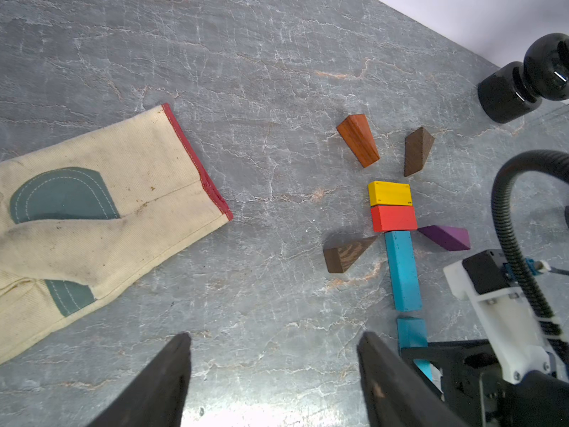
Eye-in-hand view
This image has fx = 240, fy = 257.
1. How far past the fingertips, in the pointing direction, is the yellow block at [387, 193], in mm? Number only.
226
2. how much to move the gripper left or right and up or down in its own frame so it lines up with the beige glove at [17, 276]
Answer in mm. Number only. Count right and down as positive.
-192, 36
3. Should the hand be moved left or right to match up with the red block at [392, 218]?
right
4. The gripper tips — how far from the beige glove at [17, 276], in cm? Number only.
21.0
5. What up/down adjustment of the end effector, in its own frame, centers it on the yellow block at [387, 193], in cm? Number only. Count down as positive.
3.5
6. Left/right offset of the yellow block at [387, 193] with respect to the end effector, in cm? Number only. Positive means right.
15.2
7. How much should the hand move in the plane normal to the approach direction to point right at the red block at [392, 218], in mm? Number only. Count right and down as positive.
155, 59
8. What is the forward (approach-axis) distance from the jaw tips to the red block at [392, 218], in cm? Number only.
20.6
